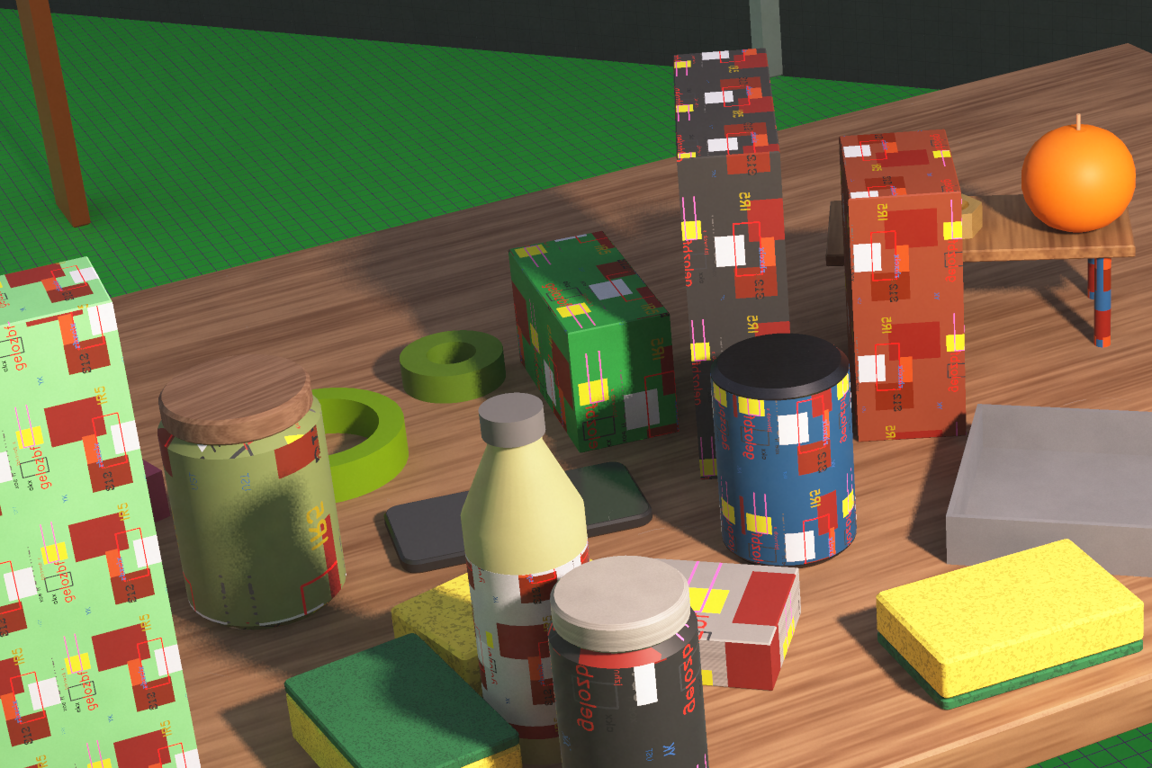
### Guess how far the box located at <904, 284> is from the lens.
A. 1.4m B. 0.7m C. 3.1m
A.

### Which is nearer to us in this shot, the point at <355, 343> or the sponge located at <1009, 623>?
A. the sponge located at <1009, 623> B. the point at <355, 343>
A.

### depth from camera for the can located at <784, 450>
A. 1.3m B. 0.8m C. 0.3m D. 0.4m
A.

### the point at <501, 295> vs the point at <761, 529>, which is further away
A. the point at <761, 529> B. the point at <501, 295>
B.

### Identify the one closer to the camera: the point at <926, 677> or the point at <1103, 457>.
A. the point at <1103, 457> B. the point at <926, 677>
B.

